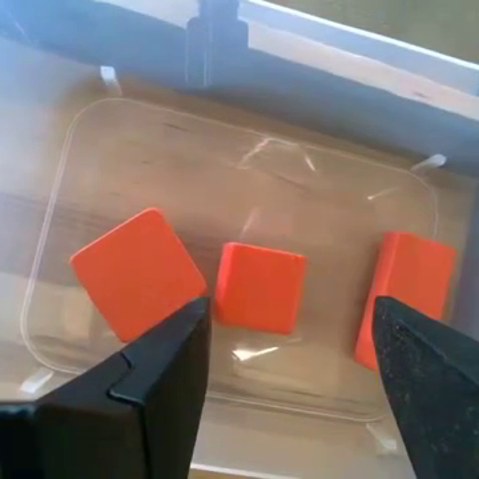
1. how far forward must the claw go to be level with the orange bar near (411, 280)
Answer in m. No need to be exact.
0.08 m
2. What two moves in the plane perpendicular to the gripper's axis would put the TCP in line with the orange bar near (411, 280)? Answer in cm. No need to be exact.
6 cm right, 3 cm down
